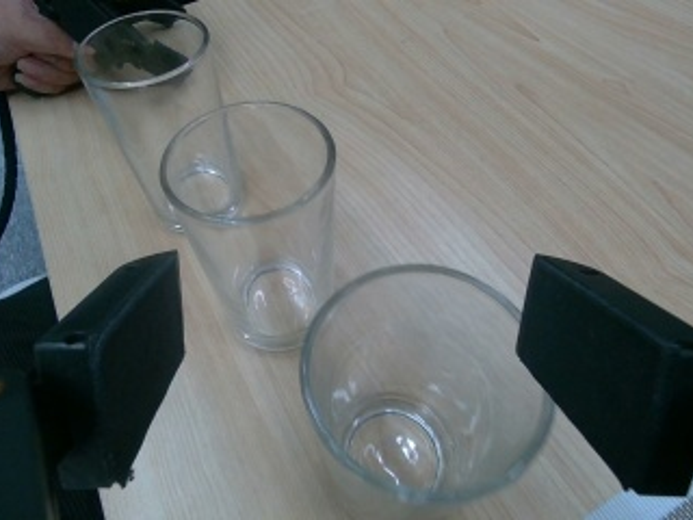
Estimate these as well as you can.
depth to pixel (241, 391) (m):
0.228
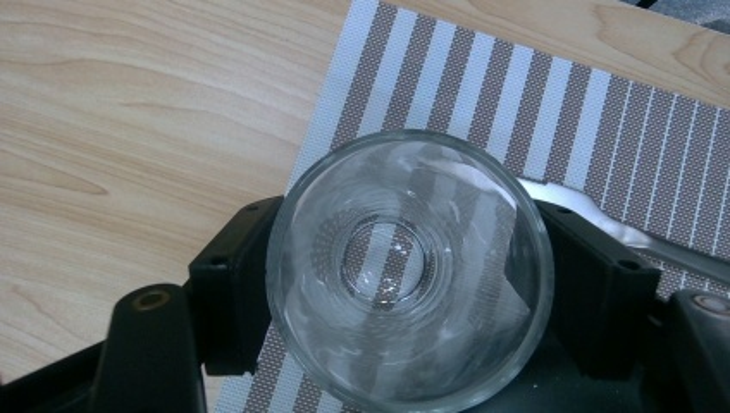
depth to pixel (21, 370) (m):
0.181
